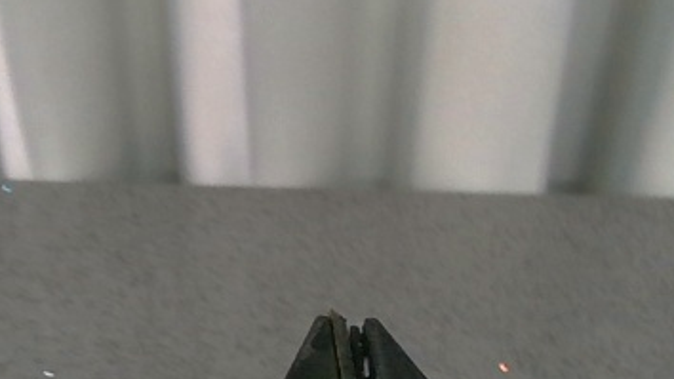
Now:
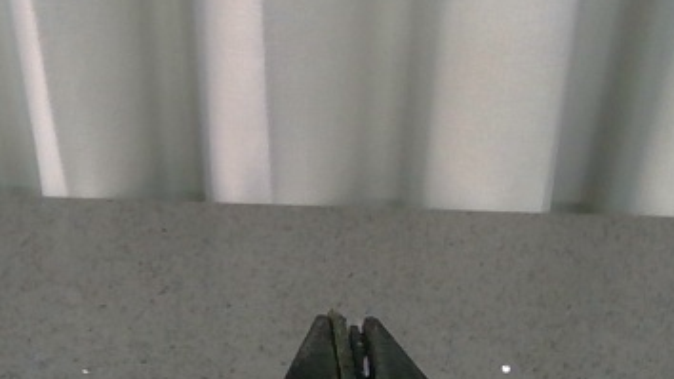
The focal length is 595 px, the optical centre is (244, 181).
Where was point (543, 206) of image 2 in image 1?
[538, 187]
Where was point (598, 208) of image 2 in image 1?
[596, 187]
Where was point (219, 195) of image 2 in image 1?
[195, 176]
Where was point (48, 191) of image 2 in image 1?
[12, 173]
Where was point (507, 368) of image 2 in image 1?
[504, 366]
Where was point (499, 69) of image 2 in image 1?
[497, 41]
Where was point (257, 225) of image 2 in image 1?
[237, 210]
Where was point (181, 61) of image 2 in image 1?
[154, 33]
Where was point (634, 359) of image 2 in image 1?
[639, 353]
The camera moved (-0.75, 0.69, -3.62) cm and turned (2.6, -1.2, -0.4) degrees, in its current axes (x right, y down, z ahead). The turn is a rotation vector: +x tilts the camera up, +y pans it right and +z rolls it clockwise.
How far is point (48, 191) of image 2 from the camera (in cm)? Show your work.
Same point in image 1: (12, 173)
Lens distortion: small
Corrected for the turn = (12, 173) rotated by (-2.6, 1.2, 0.4) degrees = (26, 198)
Shift in x = 26 - 48 = -22 px
Pixels from centre = 26 - 244 = -218 px
Depth = (focal length * move right - pixels from centre * move ahead) / shift = (595 * (-0.75) - (-218) * (-3.62)) / (-22) = (-446.25 - 789.16) / (-22) = -1235.41 / (-22) = 56.2 cm
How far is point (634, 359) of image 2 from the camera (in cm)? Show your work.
Same point in image 1: (639, 353)
Lens distortion: too large to triangulate
Depth by eye: about 39.4 cm
